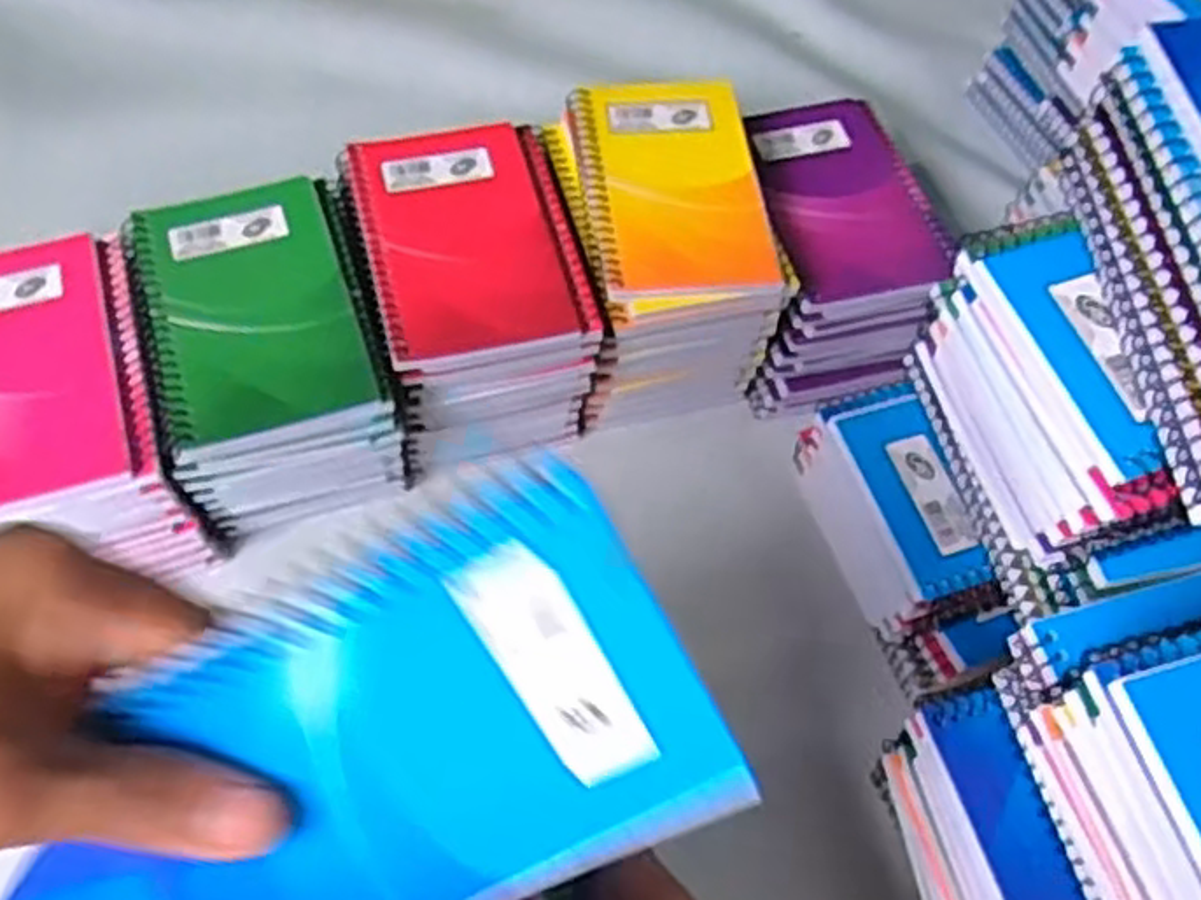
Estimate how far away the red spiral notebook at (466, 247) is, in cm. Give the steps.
Edges: (439, 131), (492, 354)
Actual span ≈ 10.4 cm
Apparent span = √((492 − 439)² + (354 − 131)²) = 229 px
Focal length ≈ 1090 px
Depth = focal length × actual span / apparent span = 1090 × 10.4 / 229 = 49.5 cm
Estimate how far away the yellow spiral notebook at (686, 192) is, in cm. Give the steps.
Edges: (647, 82), (697, 294)
Actual span ≈ 10.3 cm
Apparent span = √((697 − 647)² + (294 − 82)²) = 218 px
Depth = focal length × actual span / apparent span = 1090 × 10.3 / 218 = 51.5 cm
